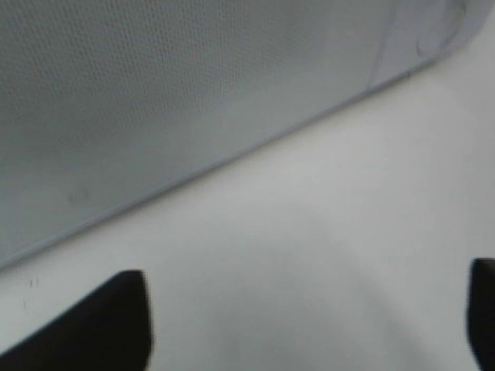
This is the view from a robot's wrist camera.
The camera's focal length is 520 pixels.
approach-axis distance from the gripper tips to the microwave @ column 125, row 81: 11.5 centimetres
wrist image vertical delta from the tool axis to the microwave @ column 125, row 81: up: 4.1 centimetres
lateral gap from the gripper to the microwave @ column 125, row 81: left: 7.3 centimetres
